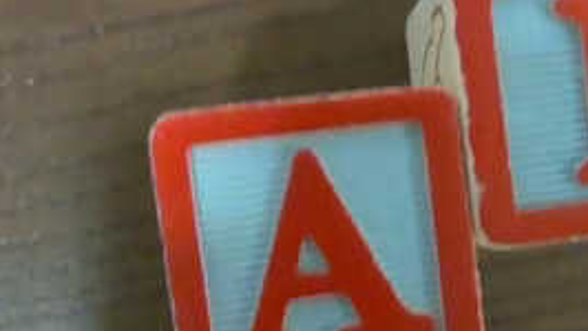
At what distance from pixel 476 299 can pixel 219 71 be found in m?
0.050

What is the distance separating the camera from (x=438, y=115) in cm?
6.8

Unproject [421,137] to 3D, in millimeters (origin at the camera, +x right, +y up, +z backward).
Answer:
(12, 3, -68)

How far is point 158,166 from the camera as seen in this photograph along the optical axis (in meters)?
0.069

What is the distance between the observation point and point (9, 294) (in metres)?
0.101

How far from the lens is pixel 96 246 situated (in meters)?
0.101

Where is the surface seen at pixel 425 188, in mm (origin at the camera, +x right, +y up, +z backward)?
(13, -2, -68)

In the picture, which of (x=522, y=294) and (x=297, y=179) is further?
(x=522, y=294)

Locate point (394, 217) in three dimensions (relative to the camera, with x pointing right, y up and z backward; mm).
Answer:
(10, -5, -68)

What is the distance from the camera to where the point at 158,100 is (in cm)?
10.1

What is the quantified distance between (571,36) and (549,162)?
1.3 centimetres

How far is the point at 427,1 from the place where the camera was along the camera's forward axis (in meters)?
0.081

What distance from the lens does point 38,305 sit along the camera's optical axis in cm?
10.1

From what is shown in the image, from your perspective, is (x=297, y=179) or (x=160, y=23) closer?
(x=297, y=179)

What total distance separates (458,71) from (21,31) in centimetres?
6.1

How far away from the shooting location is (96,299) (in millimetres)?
101

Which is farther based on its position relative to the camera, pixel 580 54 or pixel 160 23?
pixel 160 23

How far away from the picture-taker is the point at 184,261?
0.227 feet

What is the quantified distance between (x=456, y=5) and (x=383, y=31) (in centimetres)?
3.2

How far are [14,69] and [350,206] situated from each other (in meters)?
0.055
